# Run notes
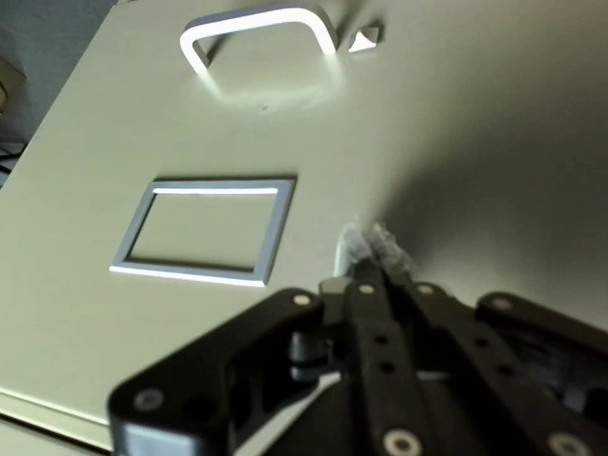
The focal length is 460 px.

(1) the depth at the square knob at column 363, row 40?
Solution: 24.3 cm
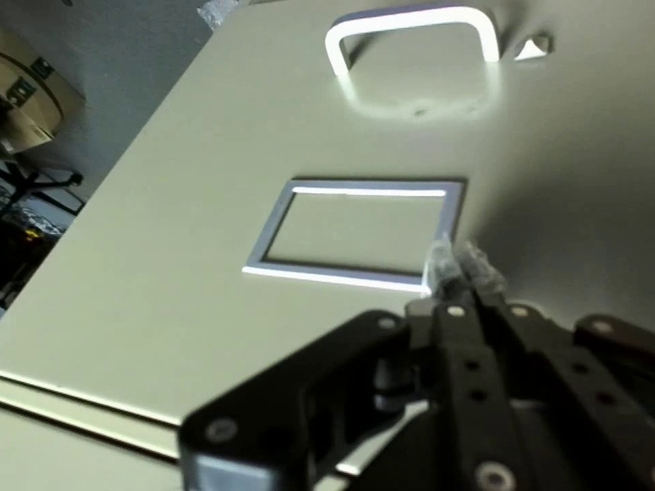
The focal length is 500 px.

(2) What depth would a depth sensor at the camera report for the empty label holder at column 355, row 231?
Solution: 21.3 cm
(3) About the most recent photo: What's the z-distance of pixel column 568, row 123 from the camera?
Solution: 20.6 cm
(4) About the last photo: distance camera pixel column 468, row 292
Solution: 14.4 cm
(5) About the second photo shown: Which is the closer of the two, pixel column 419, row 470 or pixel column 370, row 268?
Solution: pixel column 419, row 470
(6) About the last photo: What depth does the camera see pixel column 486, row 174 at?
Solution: 20.6 cm
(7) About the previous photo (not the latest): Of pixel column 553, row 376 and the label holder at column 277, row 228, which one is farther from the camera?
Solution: the label holder at column 277, row 228
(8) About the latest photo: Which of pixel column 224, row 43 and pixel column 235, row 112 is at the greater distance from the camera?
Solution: pixel column 224, row 43
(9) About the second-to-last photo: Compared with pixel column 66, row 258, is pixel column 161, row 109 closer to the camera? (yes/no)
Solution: no
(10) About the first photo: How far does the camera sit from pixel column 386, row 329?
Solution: 10.1 cm
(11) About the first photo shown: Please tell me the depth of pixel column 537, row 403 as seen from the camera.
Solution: 7.8 cm
